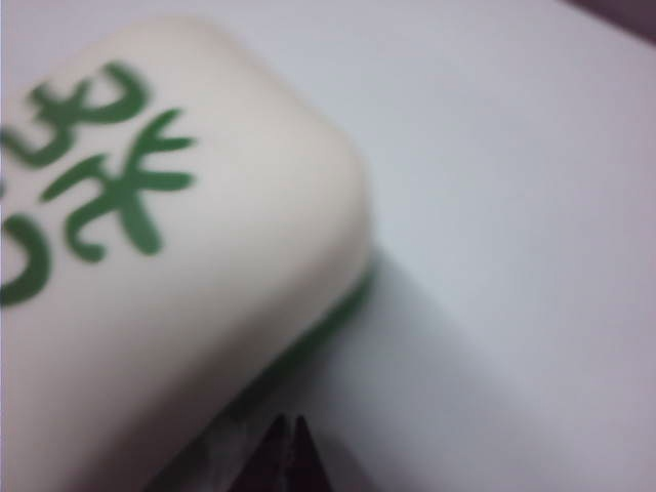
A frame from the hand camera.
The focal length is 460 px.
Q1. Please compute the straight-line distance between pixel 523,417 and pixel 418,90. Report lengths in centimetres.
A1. 11.1 centimetres

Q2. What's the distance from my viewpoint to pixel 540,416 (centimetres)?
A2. 12.3 centimetres

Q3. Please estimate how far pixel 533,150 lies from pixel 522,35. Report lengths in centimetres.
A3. 5.0 centimetres

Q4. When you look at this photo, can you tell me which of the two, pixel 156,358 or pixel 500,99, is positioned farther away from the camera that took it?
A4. pixel 500,99

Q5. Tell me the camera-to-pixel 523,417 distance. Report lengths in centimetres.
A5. 12.3 centimetres

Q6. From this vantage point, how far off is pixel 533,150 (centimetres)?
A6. 15.3 centimetres

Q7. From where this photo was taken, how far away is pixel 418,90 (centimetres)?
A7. 16.6 centimetres

